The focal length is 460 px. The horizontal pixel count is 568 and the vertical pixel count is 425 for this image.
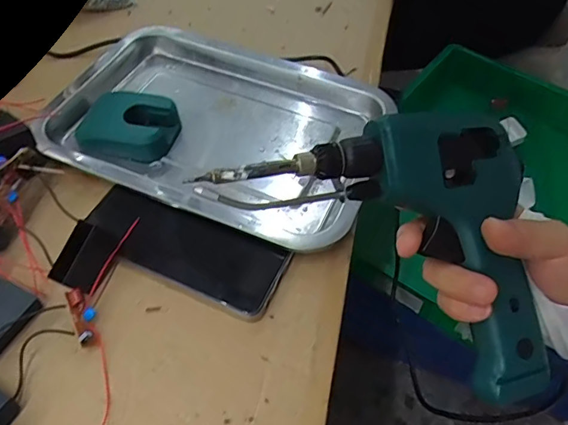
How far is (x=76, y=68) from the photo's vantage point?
498 mm

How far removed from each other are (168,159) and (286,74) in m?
0.16

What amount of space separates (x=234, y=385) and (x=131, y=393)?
6.8 centimetres

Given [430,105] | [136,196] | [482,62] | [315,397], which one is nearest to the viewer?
[315,397]

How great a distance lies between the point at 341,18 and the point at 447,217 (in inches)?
15.83

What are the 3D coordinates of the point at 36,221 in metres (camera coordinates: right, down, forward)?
(-0.210, 0.007, 0.394)

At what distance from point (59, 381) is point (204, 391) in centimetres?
9.6

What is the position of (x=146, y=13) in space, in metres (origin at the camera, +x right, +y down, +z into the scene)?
(-0.170, -0.248, 0.576)

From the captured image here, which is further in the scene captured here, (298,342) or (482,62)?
(482,62)

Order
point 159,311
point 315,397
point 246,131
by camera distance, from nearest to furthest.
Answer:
point 315,397
point 159,311
point 246,131

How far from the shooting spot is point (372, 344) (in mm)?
1147

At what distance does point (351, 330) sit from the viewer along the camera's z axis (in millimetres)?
1165

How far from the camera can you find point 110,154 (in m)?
0.43

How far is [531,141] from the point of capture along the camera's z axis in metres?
1.08

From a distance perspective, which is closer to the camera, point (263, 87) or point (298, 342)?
point (298, 342)

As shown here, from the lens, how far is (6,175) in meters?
0.37

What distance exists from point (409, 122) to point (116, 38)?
39.6cm

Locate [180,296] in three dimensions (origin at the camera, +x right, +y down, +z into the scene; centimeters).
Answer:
(-7.8, 6.4, 35.1)

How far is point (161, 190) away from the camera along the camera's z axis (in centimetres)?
39.0

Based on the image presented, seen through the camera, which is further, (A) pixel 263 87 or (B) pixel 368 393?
(B) pixel 368 393

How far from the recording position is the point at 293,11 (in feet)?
1.93

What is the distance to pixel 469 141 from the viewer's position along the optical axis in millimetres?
266

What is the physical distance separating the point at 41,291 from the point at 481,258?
0.30 metres
